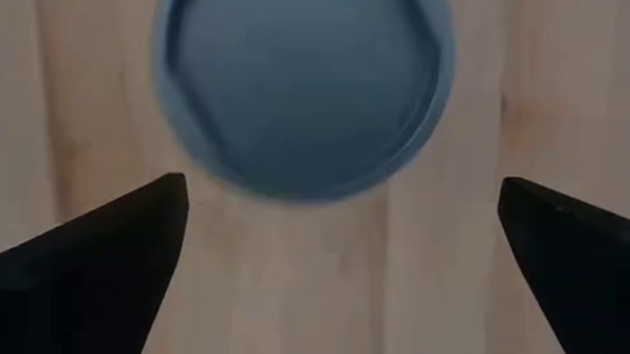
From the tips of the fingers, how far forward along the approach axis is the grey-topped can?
around 0.6 centimeters

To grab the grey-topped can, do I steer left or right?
left

